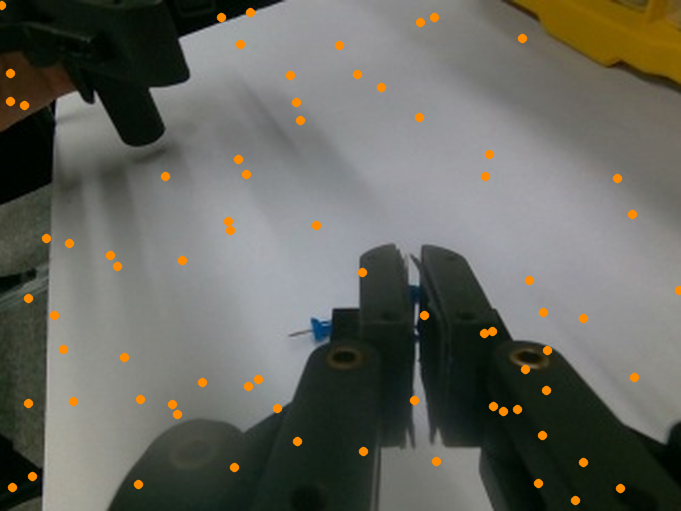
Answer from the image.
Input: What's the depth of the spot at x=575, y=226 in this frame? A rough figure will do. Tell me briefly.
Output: 18 cm, roughly.
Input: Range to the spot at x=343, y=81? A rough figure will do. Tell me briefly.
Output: Roughly 28 cm from the viewpoint.
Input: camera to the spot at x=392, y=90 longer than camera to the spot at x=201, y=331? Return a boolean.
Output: true
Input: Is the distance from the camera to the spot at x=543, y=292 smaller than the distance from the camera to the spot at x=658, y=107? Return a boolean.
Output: true
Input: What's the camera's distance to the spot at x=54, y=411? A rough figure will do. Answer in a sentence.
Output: Its depth is about 18 cm.
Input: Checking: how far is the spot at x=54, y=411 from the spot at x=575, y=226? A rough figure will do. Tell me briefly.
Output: About 21 cm apart.
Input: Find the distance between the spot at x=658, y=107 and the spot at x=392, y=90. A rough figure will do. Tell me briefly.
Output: 13 cm
